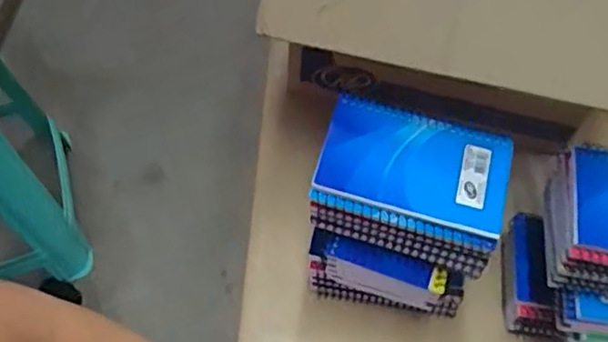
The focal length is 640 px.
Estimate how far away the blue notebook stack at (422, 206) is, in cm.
51.0
